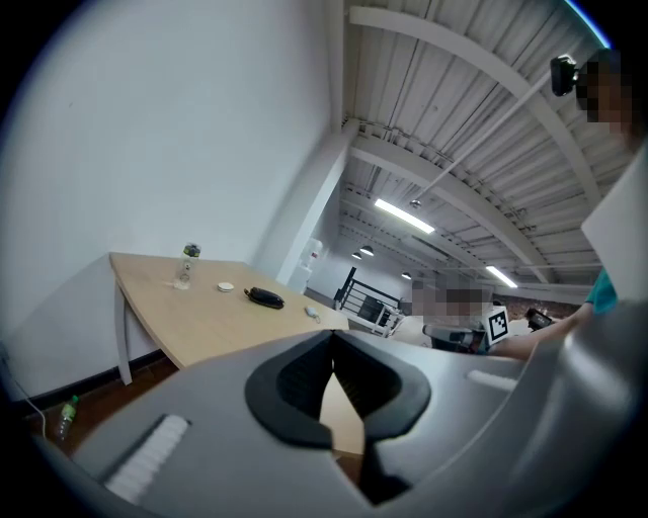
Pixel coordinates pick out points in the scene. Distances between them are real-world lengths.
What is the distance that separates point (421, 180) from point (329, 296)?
3712 millimetres

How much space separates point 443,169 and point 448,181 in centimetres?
19.6

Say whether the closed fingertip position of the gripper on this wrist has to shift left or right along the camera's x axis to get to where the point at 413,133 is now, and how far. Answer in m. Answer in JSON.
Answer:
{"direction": "right", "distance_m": 1.038}

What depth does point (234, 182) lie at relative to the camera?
2.441 ft

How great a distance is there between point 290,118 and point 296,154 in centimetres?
33.6

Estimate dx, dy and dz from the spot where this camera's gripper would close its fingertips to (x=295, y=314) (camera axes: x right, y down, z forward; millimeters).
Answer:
(-166, 241, 650)

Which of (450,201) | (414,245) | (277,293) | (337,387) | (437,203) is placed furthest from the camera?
(414,245)

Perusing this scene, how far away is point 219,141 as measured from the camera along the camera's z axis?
1.684 ft

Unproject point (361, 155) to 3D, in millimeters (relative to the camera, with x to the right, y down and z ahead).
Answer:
(478, -1355, 1770)

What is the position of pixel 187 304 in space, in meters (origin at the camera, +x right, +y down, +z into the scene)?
(-0.434, 0.146, 0.375)

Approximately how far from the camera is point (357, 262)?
4451mm

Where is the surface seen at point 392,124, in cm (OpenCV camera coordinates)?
(80.3, -160.4, 141.1)

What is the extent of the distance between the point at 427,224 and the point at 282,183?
2263mm

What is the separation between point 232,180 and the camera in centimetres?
72.2

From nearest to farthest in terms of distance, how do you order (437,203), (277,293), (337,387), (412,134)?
(337,387), (277,293), (412,134), (437,203)

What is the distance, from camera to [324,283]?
4.482 m

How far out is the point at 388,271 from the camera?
435.6 centimetres

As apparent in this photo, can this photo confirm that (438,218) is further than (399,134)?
Yes

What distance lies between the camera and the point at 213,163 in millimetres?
553

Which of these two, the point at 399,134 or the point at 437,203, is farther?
the point at 437,203

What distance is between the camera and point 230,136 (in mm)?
548

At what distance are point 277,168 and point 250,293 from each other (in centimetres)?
94.9

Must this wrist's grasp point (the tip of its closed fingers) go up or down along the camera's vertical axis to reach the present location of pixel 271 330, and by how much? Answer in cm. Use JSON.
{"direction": "down", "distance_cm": 21.4}

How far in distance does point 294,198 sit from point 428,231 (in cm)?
223.5

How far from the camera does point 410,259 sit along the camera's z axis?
428.8 centimetres

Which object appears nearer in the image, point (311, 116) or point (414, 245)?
point (311, 116)

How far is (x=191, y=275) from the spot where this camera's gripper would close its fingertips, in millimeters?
579
